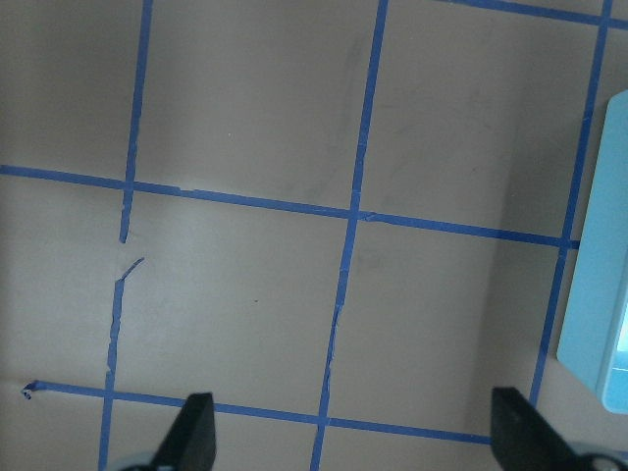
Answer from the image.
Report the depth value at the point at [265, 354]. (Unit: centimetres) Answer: Somewhere near 52.0 cm.
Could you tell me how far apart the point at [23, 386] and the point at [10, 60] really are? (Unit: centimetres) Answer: They're about 36.2 cm apart.
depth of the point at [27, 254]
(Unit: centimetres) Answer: Around 50.5 cm.
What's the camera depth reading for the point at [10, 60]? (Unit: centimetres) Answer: The camera is 48.1 cm from the point at [10, 60].
